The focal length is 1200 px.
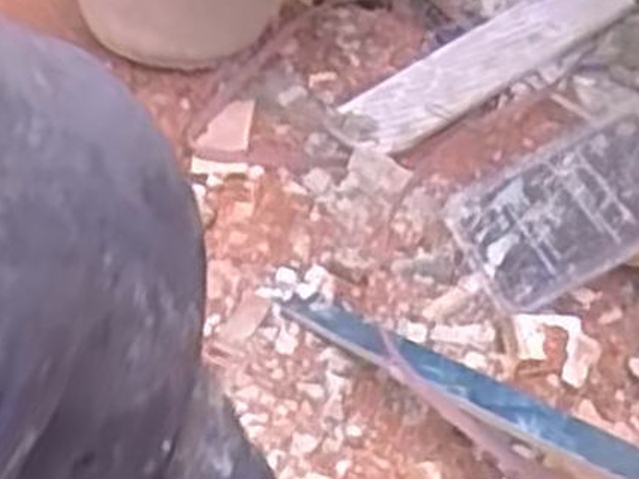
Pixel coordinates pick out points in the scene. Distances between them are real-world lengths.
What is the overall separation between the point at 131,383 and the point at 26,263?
1.60 inches

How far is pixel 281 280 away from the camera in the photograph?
2.832 ft

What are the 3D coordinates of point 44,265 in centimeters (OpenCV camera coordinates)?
(-4.8, 0.4, 21.6)

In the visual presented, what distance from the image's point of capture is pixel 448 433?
0.73 meters

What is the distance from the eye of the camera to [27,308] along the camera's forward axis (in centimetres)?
21.4

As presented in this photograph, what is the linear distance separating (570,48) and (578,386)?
372 mm

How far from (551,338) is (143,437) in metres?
0.54

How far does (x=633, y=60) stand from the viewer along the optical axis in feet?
3.30

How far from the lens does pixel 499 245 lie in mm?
827

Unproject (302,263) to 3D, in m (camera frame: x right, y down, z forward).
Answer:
(-0.011, 0.017, 0.874)

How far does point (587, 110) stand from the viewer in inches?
36.95

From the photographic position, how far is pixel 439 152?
0.96 m

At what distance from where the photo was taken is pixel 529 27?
104.5 centimetres

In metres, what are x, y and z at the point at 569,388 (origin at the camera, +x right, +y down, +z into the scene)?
(0.158, 0.094, 0.748)

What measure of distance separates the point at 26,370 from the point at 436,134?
769 millimetres

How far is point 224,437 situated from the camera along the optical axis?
1.224ft
